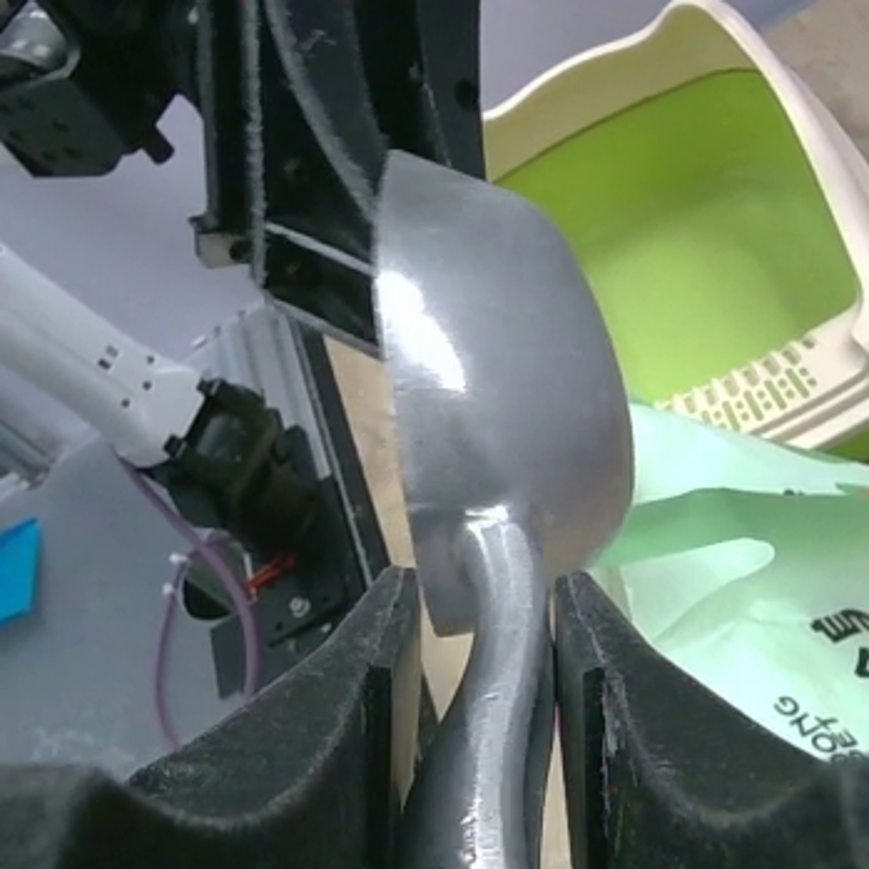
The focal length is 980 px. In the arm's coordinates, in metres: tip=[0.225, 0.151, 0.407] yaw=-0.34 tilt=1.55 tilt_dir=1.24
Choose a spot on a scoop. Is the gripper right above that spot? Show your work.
Scoop: at (514, 432)
Spot straight below the gripper: (492, 585)
Error right in the image ~ 0.007 m
Error up in the image ~ 0.022 m
Image right, in the arm's axes = (cos(yaw), sin(yaw)) = (cos(-0.34), sin(-0.34)) = (0.943, -0.333)
Image up, in the arm's axes = (-sin(yaw), cos(yaw)) = (0.333, 0.943)
Move = error right * image right + error up * image up = 0.007 * (0.943, -0.333) + 0.022 * (0.333, 0.943) = (0.014, 0.018) m
Goal = tip + move = (0.225, 0.151) + (0.014, 0.018) = (0.239, 0.169) m
Distance to move = sqrt(0.014**2 + 0.018**2) = 0.023 m
Lined up (within 0.02 m)? 0.023 >= 0.02, so no
